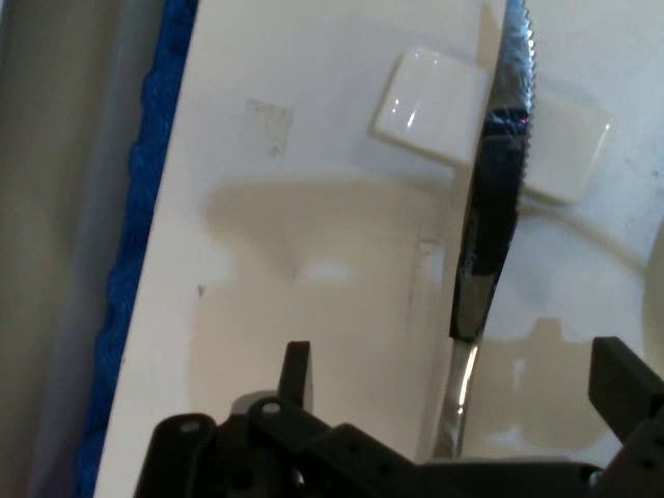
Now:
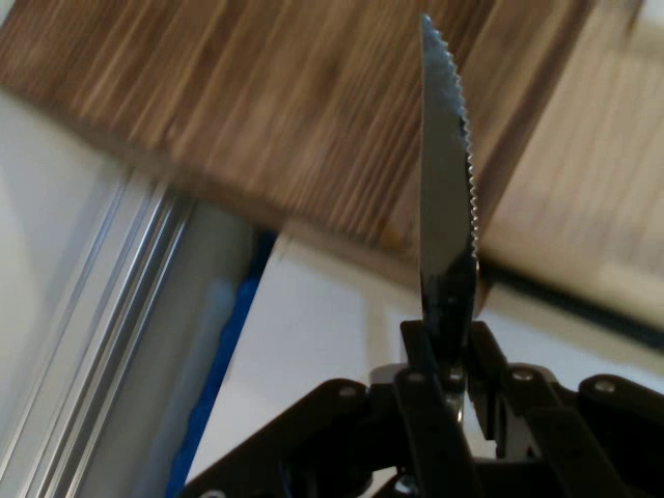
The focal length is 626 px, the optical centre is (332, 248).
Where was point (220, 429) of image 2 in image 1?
[220, 25]
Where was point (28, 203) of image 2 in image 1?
out of view
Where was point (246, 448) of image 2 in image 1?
on the gripper
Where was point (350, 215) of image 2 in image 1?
out of view
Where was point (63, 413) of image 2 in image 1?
out of view
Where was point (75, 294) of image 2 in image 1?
out of view
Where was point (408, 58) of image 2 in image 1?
out of view
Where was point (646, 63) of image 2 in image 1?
out of view
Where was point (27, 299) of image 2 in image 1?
out of view
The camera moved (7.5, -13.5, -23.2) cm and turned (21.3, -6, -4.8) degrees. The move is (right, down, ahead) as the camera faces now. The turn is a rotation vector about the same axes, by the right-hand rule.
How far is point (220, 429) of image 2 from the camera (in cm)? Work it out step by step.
In image 1: (220, 25)
Lens distortion: small
Corrected for the turn = (220, 25) rotated by (-21.3, 6, 4.8) degrees = (300, 262)
Disparity in y = 262 − 429 = -167 px
Pixels from centre = 262 − 248 = 14 px
Depth = (focal length × move down − pixels from centre × move ahead) / disparity = (626 × (-13.5) − 14 × (-23.2)) / (-167) = (-8451 − (-324.8)) / (-167) = -8126.2 / (-167) = 48.7 cm
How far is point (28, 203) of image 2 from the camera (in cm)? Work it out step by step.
In image 1: out of view, so can't triangulate
Estimated depth ≈ 58.3 cm
